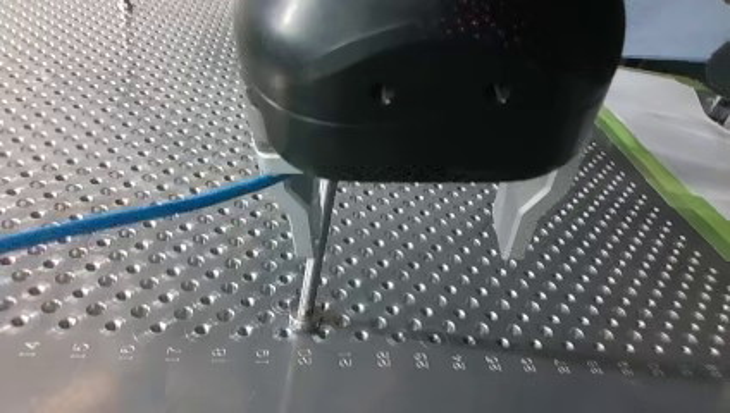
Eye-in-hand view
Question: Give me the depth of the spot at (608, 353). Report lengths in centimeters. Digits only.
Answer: 30.1

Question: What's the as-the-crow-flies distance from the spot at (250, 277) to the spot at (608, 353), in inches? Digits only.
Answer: 8.2

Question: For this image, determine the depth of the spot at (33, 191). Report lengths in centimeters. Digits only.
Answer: 31.3

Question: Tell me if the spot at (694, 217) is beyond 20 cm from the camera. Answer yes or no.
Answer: Yes

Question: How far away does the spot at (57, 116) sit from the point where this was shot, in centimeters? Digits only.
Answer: 38.6

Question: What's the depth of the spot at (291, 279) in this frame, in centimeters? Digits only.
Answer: 29.7

